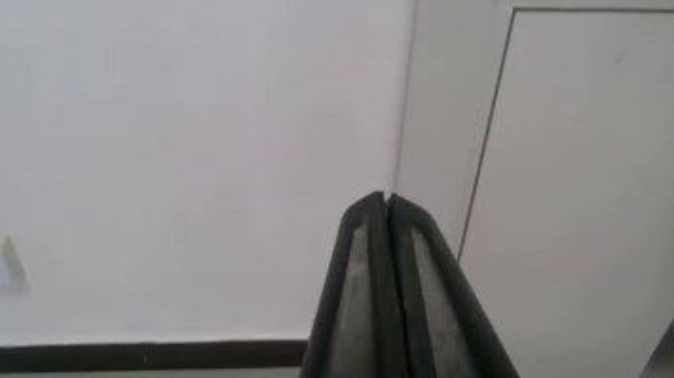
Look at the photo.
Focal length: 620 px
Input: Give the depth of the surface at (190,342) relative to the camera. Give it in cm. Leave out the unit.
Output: 73.2
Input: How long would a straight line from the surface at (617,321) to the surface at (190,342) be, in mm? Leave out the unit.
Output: 480
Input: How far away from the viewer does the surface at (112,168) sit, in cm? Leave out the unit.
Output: 59.1
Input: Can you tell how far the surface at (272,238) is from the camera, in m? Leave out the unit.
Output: 0.652
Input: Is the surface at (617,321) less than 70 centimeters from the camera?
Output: yes
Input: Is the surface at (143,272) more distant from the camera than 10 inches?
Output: yes
